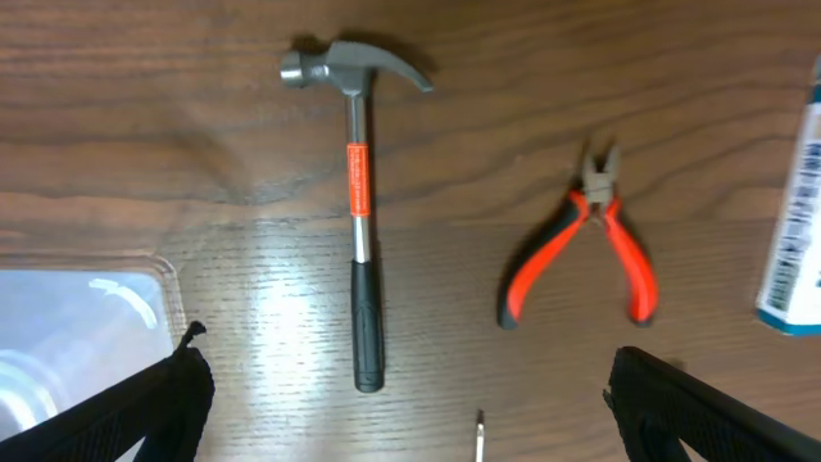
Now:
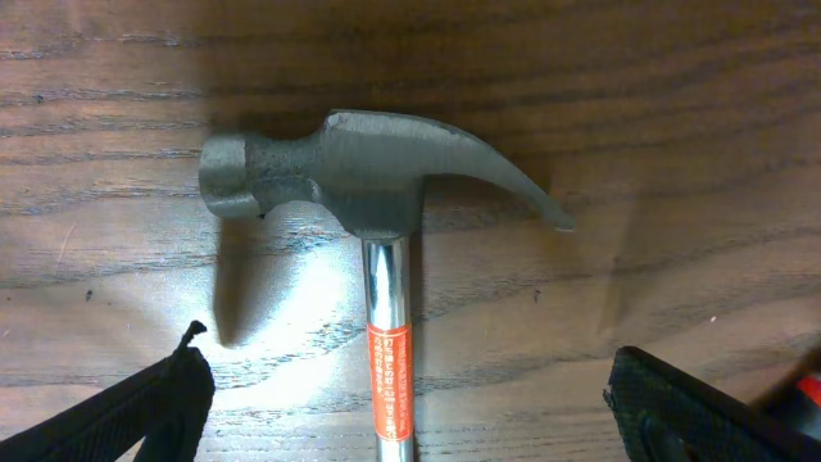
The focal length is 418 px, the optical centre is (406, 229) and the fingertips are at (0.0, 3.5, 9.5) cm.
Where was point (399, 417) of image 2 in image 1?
[362, 200]
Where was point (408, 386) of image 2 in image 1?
[367, 183]
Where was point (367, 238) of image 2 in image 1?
[347, 95]
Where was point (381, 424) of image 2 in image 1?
[354, 206]
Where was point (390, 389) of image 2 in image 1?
[357, 180]
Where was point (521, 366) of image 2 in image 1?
[427, 188]
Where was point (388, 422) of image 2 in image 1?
[357, 203]
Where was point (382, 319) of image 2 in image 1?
[353, 138]
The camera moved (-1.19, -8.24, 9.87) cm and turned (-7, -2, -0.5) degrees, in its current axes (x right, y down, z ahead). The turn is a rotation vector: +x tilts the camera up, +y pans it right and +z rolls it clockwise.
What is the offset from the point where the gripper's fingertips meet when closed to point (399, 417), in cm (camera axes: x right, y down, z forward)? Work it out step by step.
Same point in image 1: (362, 200)
Lens distortion: small
Without the rotation = (362, 200) rotated by (7, 2, 0.5) degrees = (377, 148)
Parallax in y = 148 - 417 = -269 px
Pixels from centre = 148 - 229 = -81 px
Depth = (focal length · move down - pixels from centre · move ahead) / parallax = (418 · (-8.24) - (-81) · 9.87) / (-269) = (-3444.32 - (-799.47)) / (-269) = -2644.85 / (-269) = 9.8 cm
Right of the camera = (x - centre x) · depth / focal length = (399 - 406) · 9.8 / 418 = -0.2 cm
Down from the camera = (y - centre y) · depth / focal length = (417 - 229) · 9.8 / 418 = 4.4 cm
Offset = (right, down, depth) - fingertips = (-0.2, 4.4, 9.8) - (0.0, 3.5, 9.5) = (-0.2, 0.9, 0.3) cm
Between the fingers? maybe
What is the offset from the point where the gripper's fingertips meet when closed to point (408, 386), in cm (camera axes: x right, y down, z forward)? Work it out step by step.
Same point in image 1: (367, 183)
Lens distortion: small
Without the rotation = (367, 183) rotated by (7, 2, 0.5) degrees = (382, 130)
Parallax in y = 130 - 386 = -256 px
Pixels from centre = 130 - 229 = -99 px
Depth = (focal length · move down - pixels from centre · move ahead) / parallax = (418 · (-8.24) - (-99) · 9.87) / (-256) = (-3444.32 - (-977.13)) / (-256) = -2467.19 / (-256) = 9.6 cm
Right of the camera = (x - centre x) · depth / focal length = (408 - 406) · 9.6 / 418 = 0.0 cm
Down from the camera = (y - centre y) · depth / focal length = (386 - 229) · 9.6 / 418 = 3.6 cm
Offset = (right, down, depth) - fingertips = (0.0, 3.6, 9.6) - (0.0, 3.5, 9.5) = (0.0, 0.1, 0.1) cm
Between the fingers? yes
